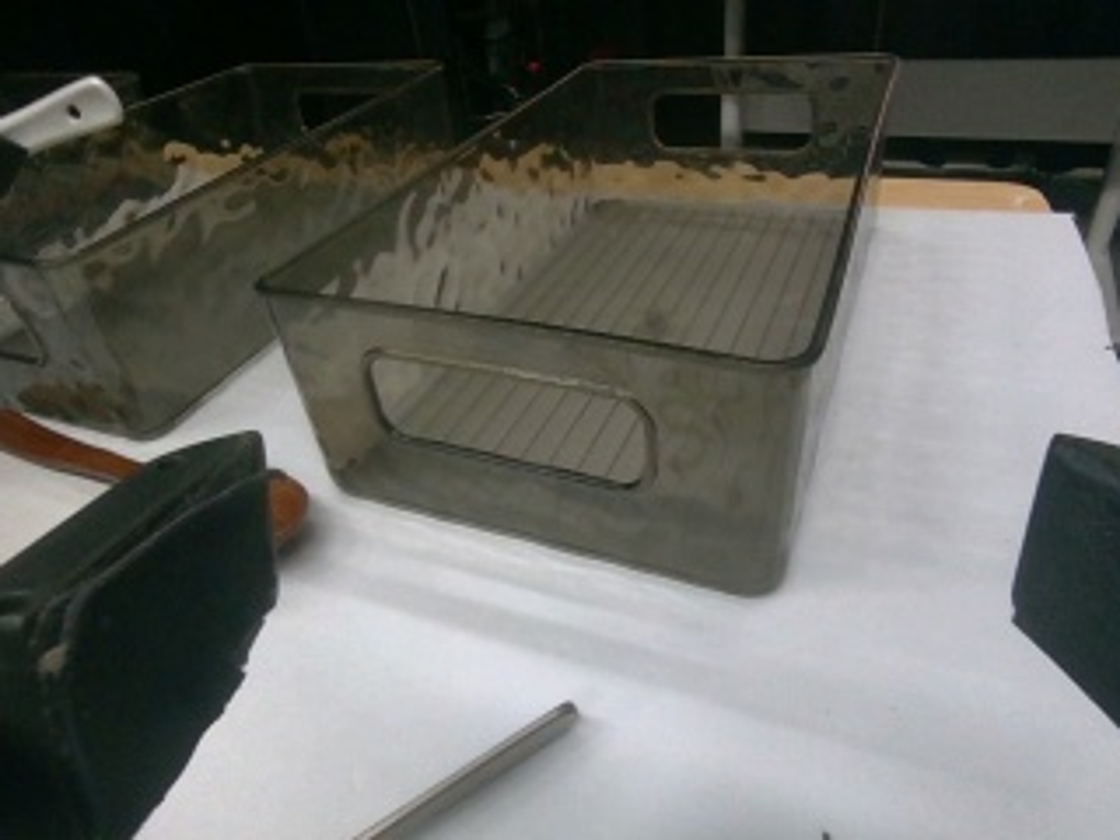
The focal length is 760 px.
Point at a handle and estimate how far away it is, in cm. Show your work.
Position in the image: (78, 110)
Endpoints: (2, 134), (118, 95)
Apparent size = sqrt((118 - 2)**2 + (134 - 95)**2) = 122 px
Actual size ~ 4.6 cm
Distance from the camera = focal length * actual size / apparent size = 760 * 4.6 / 122 = 28.7 cm
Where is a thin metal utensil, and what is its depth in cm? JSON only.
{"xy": [519, 747], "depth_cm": 16.7}
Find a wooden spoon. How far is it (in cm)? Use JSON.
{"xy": [1, 428], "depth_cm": 29.3}
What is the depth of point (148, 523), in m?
0.069
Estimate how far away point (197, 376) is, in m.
0.302
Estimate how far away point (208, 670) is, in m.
0.077
